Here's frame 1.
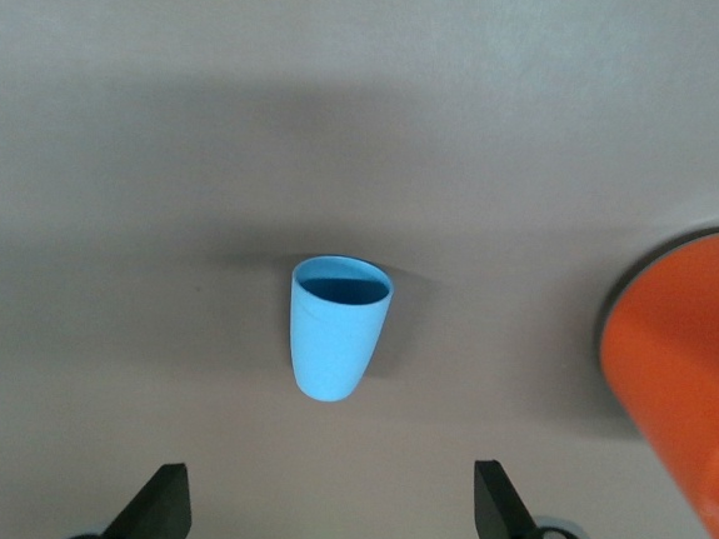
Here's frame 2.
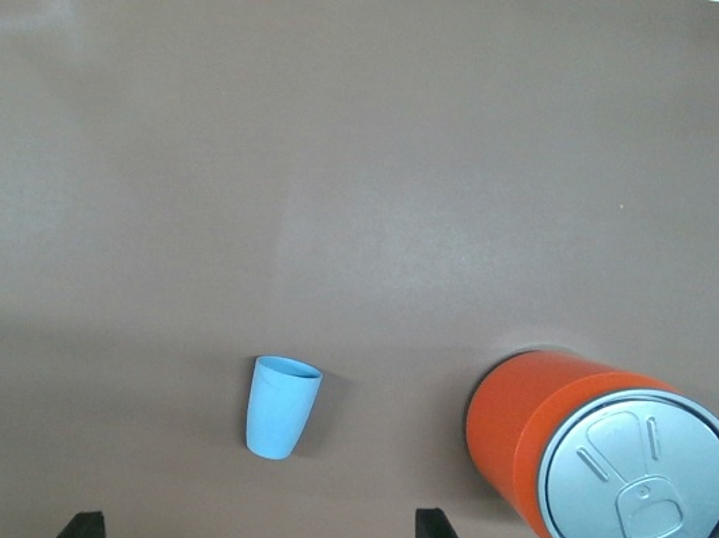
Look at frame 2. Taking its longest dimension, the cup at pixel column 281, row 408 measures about 12.0 centimeters.
